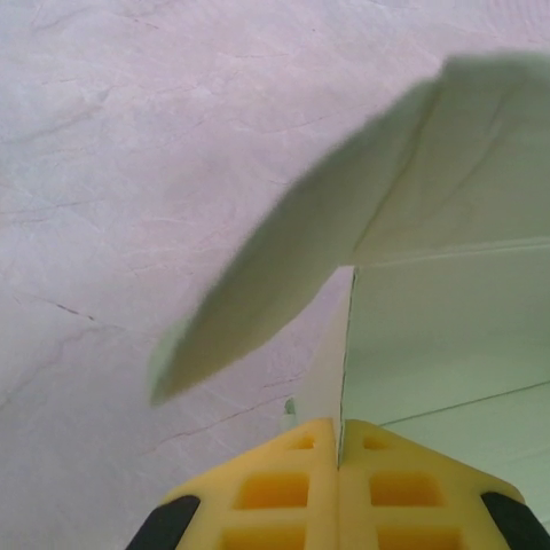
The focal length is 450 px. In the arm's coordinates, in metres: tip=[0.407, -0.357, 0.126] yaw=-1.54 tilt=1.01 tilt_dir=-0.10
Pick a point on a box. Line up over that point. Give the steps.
Box: at (525, 229)
Going straight down, the gripper lands at: (286, 495)
Gap right in the picture ≈ 0.046 m
Gap up in the picture ≈ 0.051 m
Picture right, in the arm's axes = (cos(yaw), sin(yaw)) = (cos(-1.54), sin(-1.54)) = (0.031, -1.000)
Picture up, in the arm's axes = (-sin(yaw), cos(yaw)) = (1.000, 0.031)
Move = gap right · picture right + gap up · picture up = 0.046 · (0.031, -1.000) + 0.051 · (1.000, 0.031) = (0.052, -0.044) m
New position = tip + move = (0.407, -0.357) + (0.052, -0.044) = (0.459, -0.401) m
Length of the move = √(0.052² + (-0.044)²) = 0.068 m
Lined up already (within 0.02 m)? 0.068 ≥ 0.02, so no
